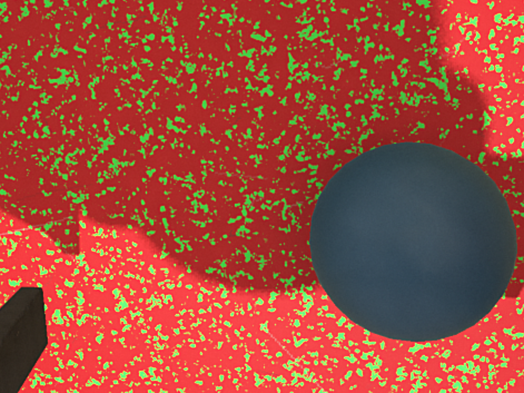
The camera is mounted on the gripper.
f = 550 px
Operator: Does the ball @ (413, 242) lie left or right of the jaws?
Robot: The ball @ (413, 242)? right.
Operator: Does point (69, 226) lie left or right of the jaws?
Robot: Point (69, 226)? left.
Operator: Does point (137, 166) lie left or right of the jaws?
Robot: Point (137, 166)? left.
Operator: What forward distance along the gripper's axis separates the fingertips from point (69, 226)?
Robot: 3.2 centimeters along the approach axis.
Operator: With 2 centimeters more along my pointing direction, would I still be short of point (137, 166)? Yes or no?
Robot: Yes
